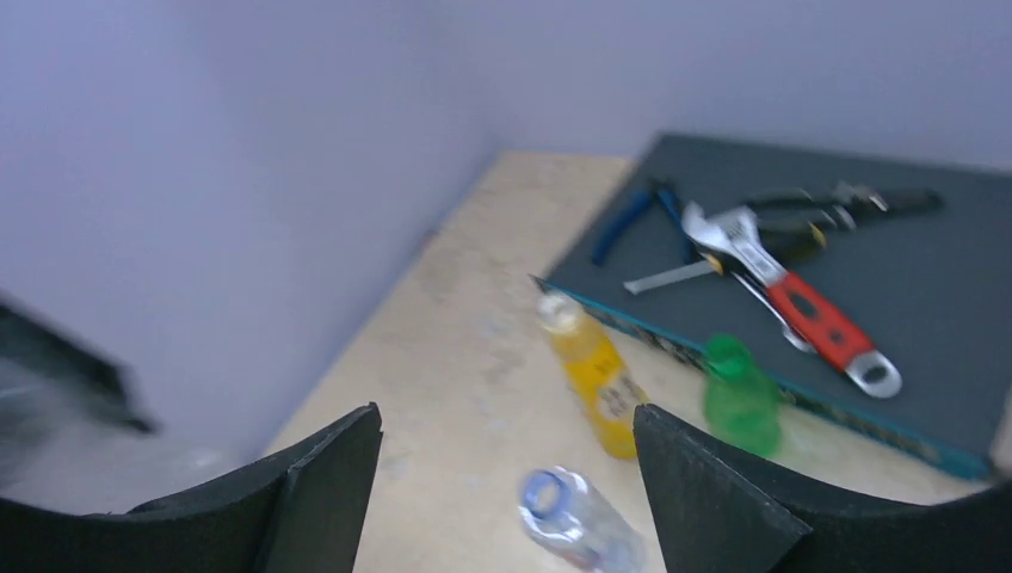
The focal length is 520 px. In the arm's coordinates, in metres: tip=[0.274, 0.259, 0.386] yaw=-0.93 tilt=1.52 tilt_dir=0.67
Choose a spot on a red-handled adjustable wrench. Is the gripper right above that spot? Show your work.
Red-handled adjustable wrench: at (812, 316)
Spot straight below the gripper: below the picture
Gap right in the picture ≈ 0.154 m
Gap up in the picture ≈ 0.222 m
Picture right, in the arm's axes = (cos(yaw), sin(yaw)) = (cos(-0.93), sin(-0.93)) = (0.598, -0.802)
Picture up, in the arm's axes = (-sin(yaw), cos(yaw)) = (0.802, 0.598)
Move = gap right × picture right + gap up × picture up = 0.154 × (0.598, -0.802) + 0.222 × (0.802, 0.598) = (0.270, 0.009) m
Goal = tip + move = (0.274, 0.259) + (0.270, 0.009) = (0.544, 0.268) m
Distance to move = √(0.270² + 0.009²) = 0.270 m
Lined up (within 0.02 m)? 0.270 ≥ 0.02, so no
